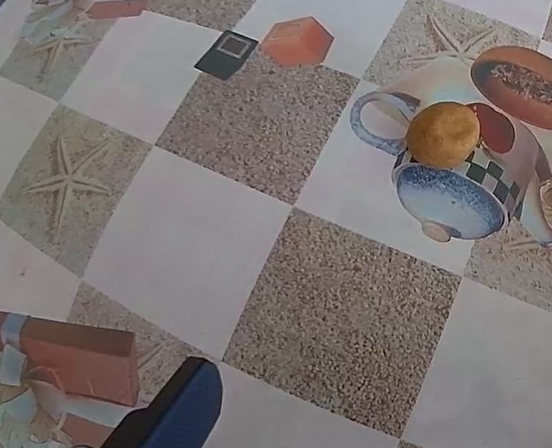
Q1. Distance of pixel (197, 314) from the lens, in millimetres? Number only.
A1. 163

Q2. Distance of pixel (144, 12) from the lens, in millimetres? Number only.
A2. 214

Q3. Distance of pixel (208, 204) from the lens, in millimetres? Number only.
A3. 176

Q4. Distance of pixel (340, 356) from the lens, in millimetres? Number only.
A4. 151

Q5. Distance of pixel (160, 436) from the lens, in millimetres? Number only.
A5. 85

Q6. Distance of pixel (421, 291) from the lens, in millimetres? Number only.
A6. 153

